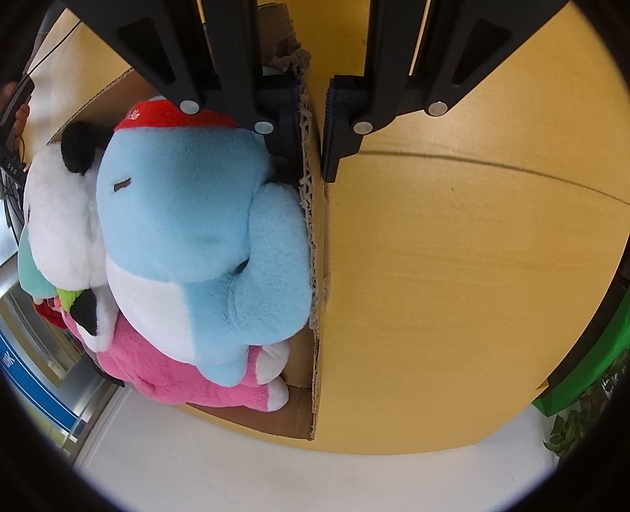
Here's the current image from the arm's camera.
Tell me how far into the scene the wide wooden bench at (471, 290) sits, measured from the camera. approximately 19.7 centimeters
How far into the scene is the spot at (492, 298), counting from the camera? approximately 19.5 centimeters
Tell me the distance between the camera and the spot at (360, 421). approximately 36.3 centimeters
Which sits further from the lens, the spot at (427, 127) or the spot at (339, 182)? the spot at (339, 182)
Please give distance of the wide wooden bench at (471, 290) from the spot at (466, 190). approximately 10.2 centimeters
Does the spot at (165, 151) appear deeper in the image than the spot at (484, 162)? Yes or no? no
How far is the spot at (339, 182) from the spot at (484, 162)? approximately 11.7 centimeters
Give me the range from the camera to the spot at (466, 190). approximately 15.9 centimeters
